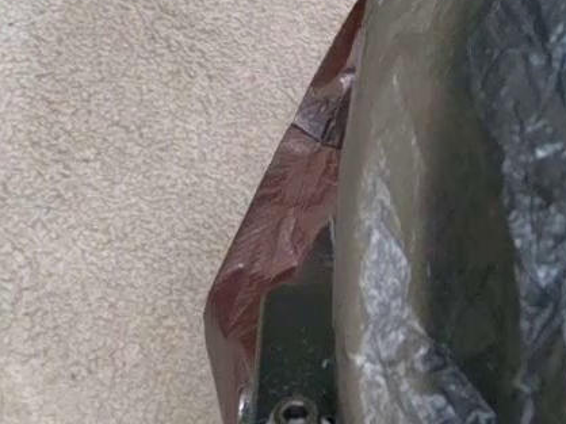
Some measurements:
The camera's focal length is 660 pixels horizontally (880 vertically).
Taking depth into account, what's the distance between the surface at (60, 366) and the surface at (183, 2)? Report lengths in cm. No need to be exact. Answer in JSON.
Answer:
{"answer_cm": 14}
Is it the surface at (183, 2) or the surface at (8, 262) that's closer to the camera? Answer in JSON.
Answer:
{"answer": "surface at (8, 262)"}
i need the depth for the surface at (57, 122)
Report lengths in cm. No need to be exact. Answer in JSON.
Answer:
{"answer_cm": 30}
